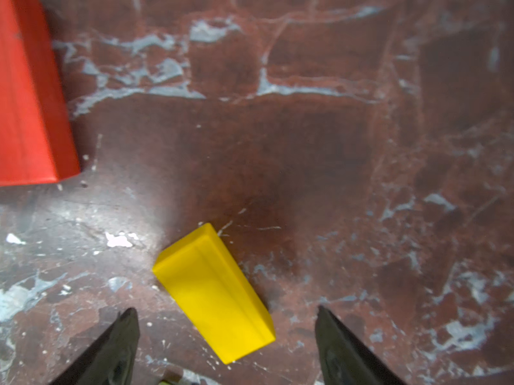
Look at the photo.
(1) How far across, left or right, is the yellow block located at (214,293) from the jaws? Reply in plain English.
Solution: 6 mm left, more or less.
